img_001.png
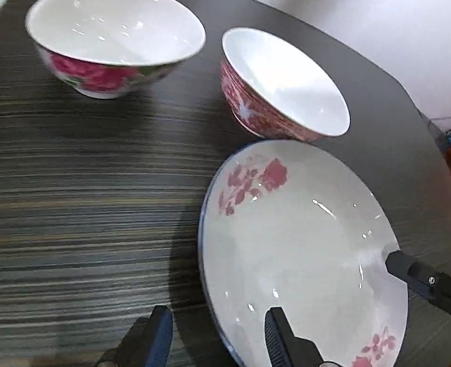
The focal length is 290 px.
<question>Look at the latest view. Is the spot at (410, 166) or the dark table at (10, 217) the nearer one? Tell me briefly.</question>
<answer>Going with the dark table at (10, 217).</answer>
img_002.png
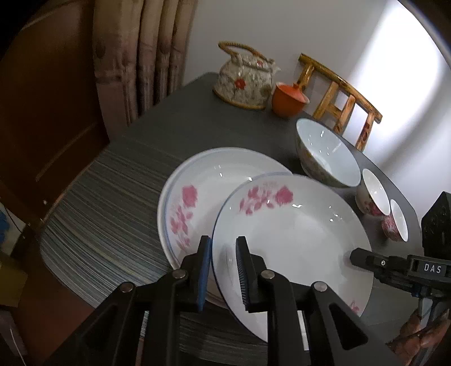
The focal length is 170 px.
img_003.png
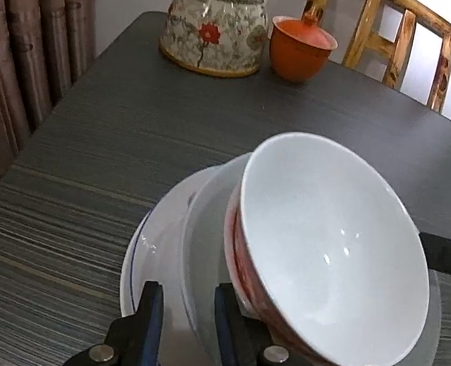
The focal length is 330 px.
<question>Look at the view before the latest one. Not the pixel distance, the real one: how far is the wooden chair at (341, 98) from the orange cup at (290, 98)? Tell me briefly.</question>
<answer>Looks like 40.2 cm.</answer>
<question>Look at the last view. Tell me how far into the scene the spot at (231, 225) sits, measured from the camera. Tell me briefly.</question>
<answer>Looks like 11.7 cm.</answer>
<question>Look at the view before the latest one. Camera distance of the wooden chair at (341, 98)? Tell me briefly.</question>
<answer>Close to 48.4 cm.</answer>
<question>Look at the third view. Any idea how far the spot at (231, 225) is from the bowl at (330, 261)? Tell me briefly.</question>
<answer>Estimated: 6.2 cm.</answer>
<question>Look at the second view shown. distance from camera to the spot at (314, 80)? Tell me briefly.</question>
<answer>Approximately 49.3 cm.</answer>
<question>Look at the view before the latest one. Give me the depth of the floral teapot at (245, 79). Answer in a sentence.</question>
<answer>The depth is 29.2 cm.</answer>
